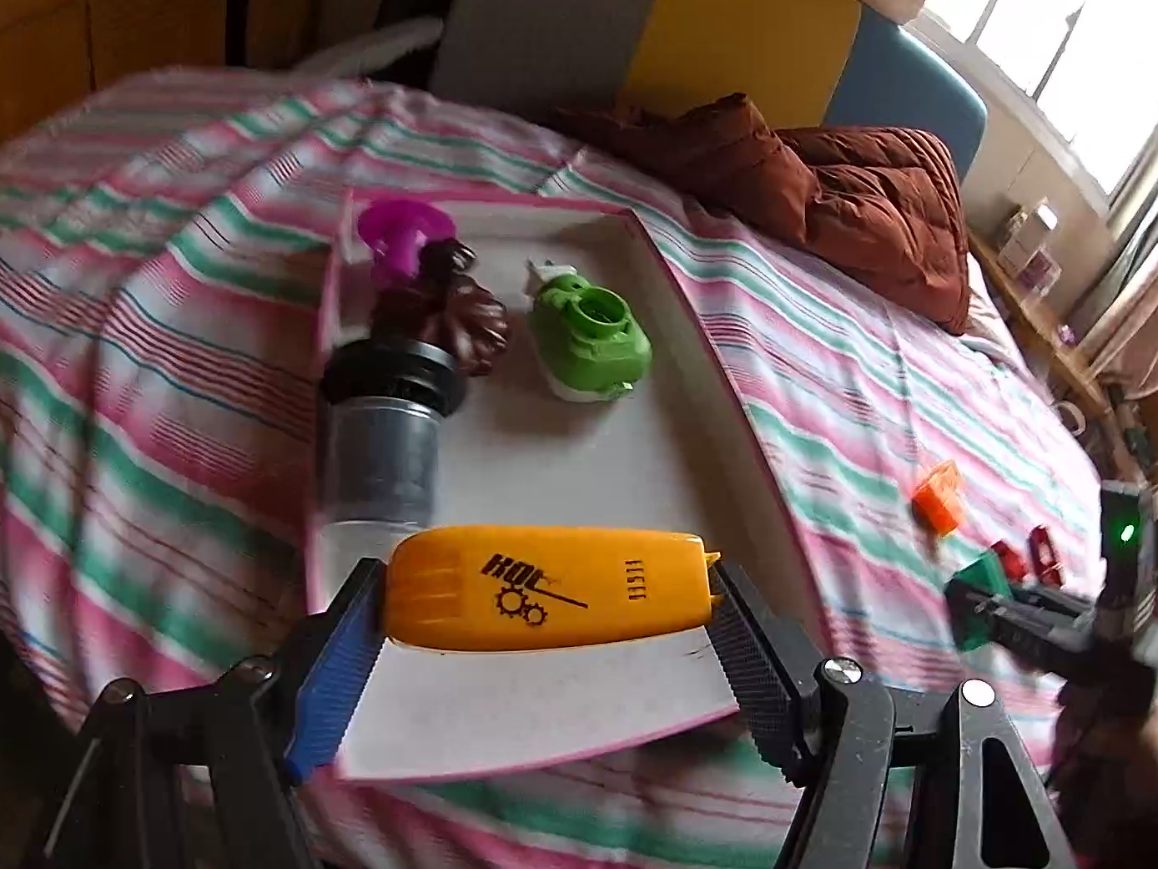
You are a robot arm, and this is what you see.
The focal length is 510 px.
If the green toy drifted to the left in the image and the black lid didn't move, would the two get closer horizontally? yes
If something struck the black lid on its left as seen in the photo, would the black lid move toward the middle or the edge of the frame? the middle
